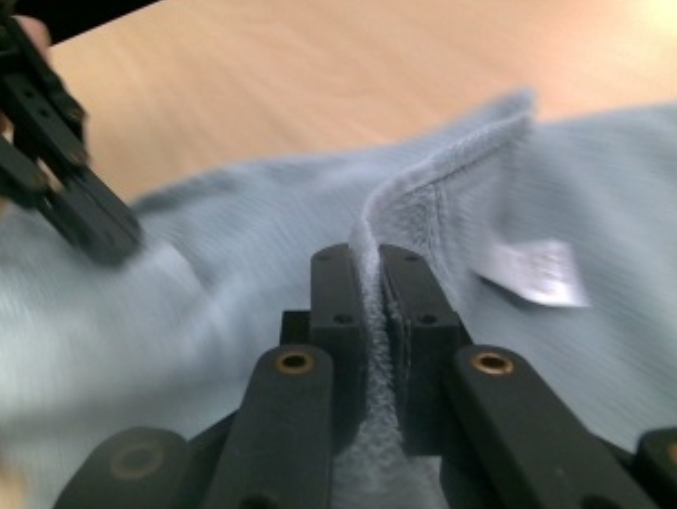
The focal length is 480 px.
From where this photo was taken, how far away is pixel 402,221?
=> About 19.6 centimetres.
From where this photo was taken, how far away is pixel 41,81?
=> About 21.0 centimetres.
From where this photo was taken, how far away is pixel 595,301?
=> About 18.8 centimetres.
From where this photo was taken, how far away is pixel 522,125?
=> About 23.8 centimetres.
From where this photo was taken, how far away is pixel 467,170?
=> About 21.5 centimetres.
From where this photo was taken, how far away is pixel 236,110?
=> About 30.9 centimetres.
